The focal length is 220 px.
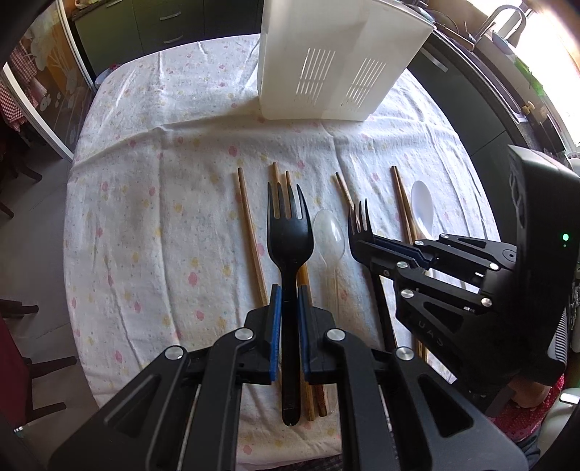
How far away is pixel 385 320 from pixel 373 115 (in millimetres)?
248

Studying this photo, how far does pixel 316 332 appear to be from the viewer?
80 mm

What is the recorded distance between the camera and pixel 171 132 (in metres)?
0.19

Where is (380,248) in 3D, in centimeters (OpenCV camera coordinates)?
(6.7, 0.8, 15.2)

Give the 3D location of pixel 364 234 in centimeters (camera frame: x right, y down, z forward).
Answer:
(6.0, -0.2, 17.1)

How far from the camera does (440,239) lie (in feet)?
0.49

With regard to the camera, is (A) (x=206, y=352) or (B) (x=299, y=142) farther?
(B) (x=299, y=142)

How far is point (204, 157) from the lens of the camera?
0.19 meters

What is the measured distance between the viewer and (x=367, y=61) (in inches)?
5.63

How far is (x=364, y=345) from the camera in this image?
70 millimetres

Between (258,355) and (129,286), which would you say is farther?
(129,286)

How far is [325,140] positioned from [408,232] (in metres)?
0.13

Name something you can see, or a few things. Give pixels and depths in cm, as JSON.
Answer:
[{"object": "large black fork", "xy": [289, 232], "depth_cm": 12.3}]

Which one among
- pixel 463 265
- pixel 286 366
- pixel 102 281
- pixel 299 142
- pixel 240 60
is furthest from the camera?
pixel 240 60

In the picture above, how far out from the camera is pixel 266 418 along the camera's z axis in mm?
143

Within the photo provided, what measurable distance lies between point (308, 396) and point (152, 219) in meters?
0.20

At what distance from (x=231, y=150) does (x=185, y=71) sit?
17.4cm

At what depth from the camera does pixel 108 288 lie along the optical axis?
14.7cm
